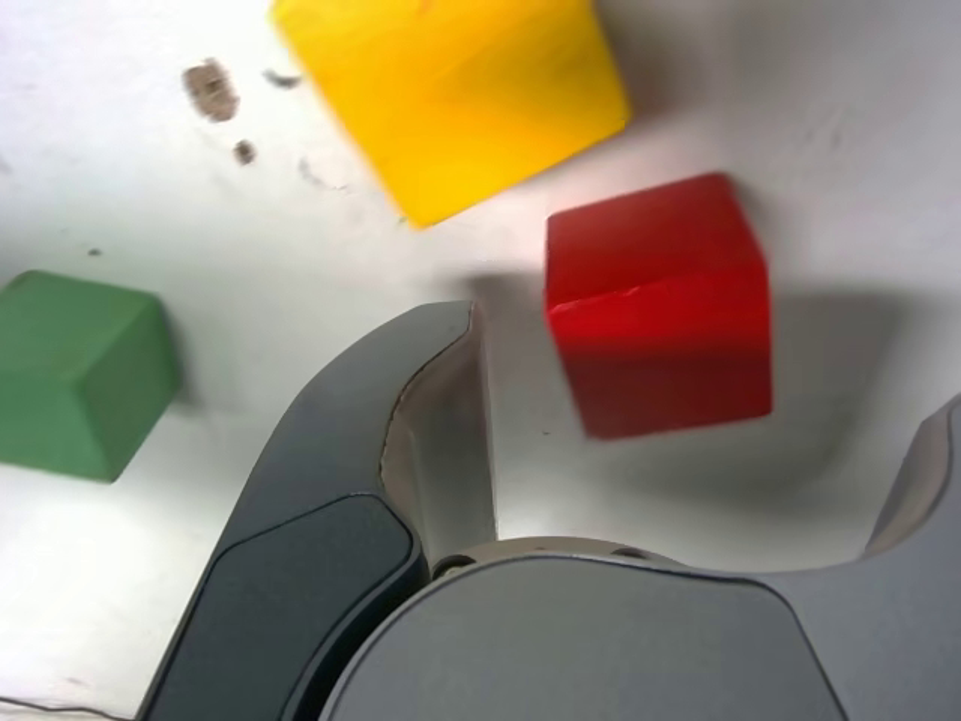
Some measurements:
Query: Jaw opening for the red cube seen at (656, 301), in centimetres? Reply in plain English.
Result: Edge to edge, the red cube seen at (656, 301) spans 4.0 centimetres.
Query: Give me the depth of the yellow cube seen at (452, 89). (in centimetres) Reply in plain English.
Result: The yellow cube seen at (452, 89) lies at roughly 8.6 centimetres from the camera.
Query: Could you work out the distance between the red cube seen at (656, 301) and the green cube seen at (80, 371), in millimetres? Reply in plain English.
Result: In the real scene, the red cube seen at (656, 301) and the green cube seen at (80, 371) are separated by 140 millimetres, point to point.
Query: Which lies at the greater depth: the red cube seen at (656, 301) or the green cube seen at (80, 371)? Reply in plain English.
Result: Of the red cube seen at (656, 301) and the green cube seen at (80, 371), the one sitting further away is the green cube.
